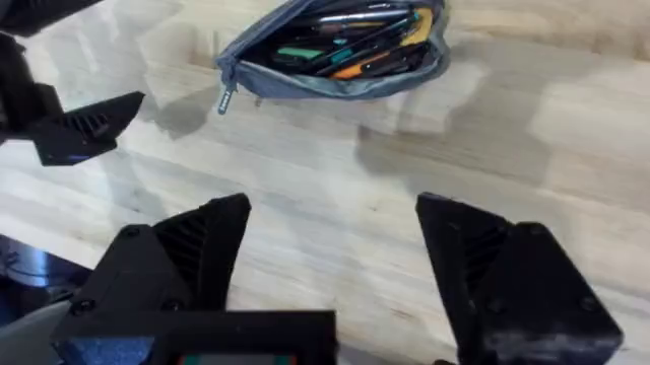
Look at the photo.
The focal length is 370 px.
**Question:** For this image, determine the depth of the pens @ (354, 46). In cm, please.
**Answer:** 36.6 cm

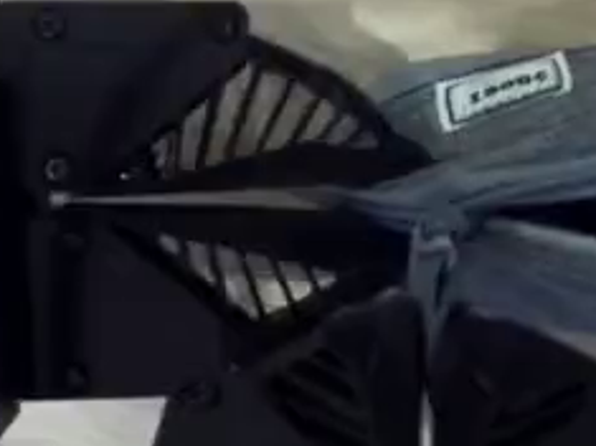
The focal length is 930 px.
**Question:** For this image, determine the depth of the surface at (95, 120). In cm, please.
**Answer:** 20.3 cm

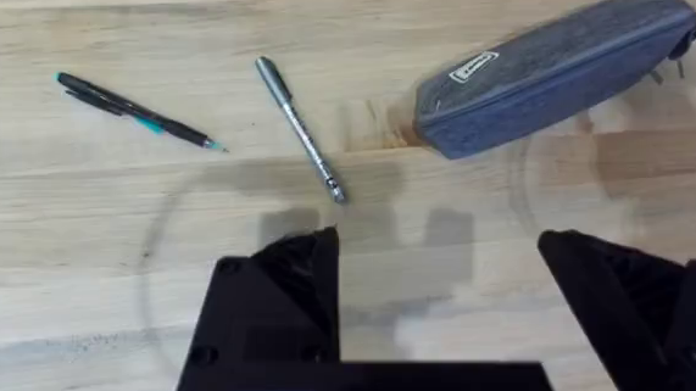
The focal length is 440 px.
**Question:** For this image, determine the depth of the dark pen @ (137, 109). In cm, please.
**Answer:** 37.2 cm

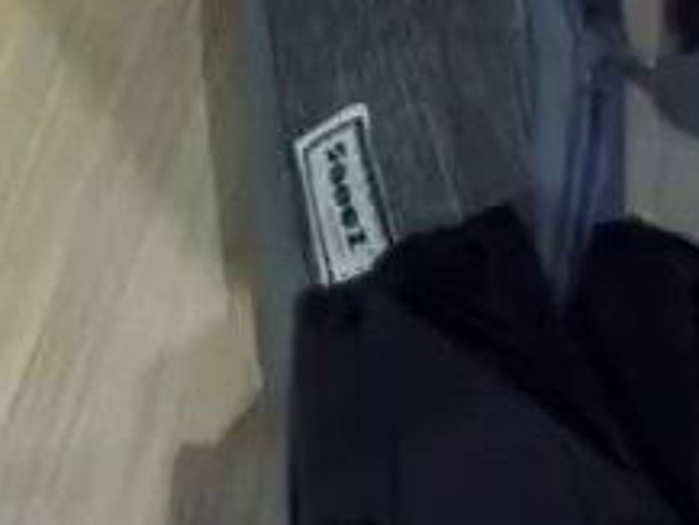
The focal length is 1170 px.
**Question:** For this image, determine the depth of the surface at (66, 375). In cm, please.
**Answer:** 25.6 cm

